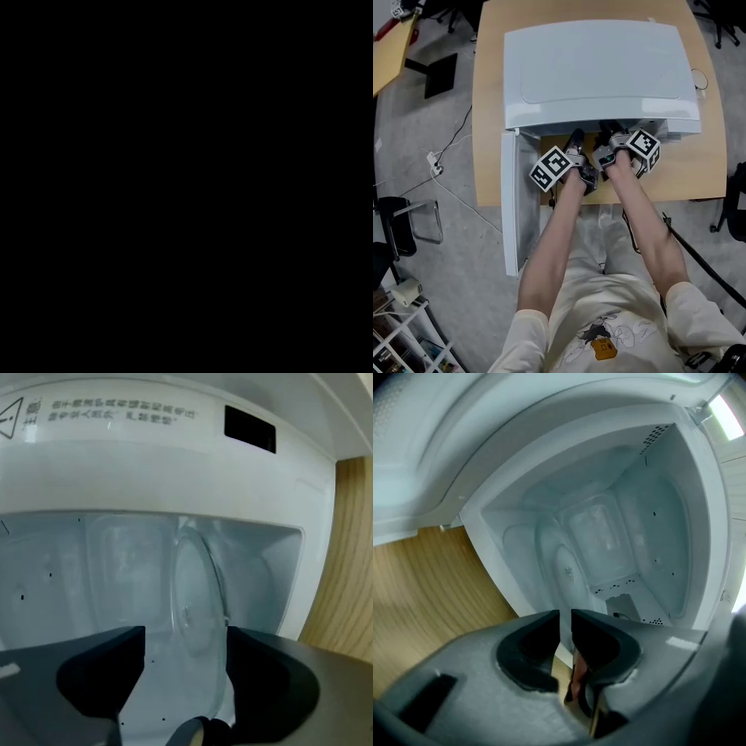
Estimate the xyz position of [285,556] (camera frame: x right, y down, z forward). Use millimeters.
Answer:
(48, -1, 68)

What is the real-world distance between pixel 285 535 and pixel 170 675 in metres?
0.320

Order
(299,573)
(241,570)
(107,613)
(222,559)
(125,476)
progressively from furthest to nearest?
(107,613) → (222,559) → (241,570) → (299,573) → (125,476)

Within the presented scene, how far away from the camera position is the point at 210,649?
16.3cm

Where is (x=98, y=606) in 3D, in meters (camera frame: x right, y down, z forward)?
(-0.190, 0.102, 0.298)

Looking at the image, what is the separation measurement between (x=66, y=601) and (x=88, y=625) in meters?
0.097

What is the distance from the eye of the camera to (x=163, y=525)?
0.291 meters

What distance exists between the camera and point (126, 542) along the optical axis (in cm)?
28.3

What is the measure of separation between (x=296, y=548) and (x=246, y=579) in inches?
1.75

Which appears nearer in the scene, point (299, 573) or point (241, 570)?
point (299, 573)

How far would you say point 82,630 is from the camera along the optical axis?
23.8cm

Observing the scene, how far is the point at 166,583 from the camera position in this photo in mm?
336

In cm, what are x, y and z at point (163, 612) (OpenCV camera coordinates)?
(-5.3, 12.6, 35.4)

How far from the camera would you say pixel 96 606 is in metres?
0.296

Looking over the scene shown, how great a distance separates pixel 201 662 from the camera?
185 mm

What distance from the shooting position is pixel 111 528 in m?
0.265

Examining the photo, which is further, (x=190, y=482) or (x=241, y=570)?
(x=241, y=570)

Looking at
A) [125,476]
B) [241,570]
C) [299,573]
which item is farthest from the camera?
[241,570]

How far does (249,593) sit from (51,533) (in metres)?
0.237

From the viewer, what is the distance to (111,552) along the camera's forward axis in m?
0.280

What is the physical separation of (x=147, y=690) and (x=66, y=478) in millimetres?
336

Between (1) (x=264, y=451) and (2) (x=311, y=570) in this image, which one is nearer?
(1) (x=264, y=451)

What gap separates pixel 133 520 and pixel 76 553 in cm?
11.7
